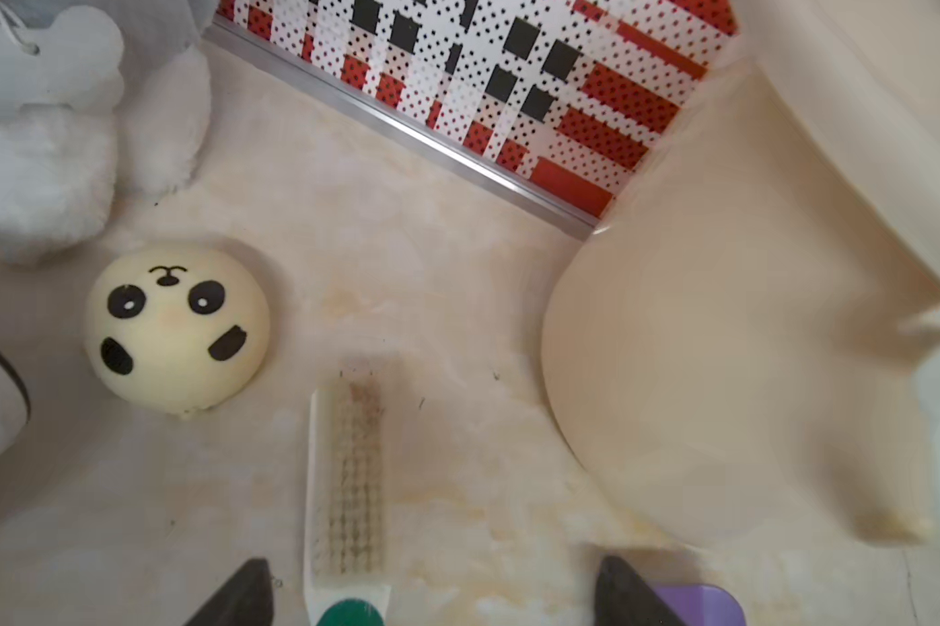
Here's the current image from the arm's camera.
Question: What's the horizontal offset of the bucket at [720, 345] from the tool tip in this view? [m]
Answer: I'd say 0.091 m to the right.

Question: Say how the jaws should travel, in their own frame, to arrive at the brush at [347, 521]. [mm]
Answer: Go 36 mm to the left, 70 mm down and 76 mm forward.

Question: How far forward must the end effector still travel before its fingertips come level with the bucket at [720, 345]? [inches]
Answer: 2.5 in in the pointing direction.

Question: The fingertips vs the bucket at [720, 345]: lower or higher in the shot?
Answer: In the shot, the fingertips appear lower than the bucket at [720, 345].

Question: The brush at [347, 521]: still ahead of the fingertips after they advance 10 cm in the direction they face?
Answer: No

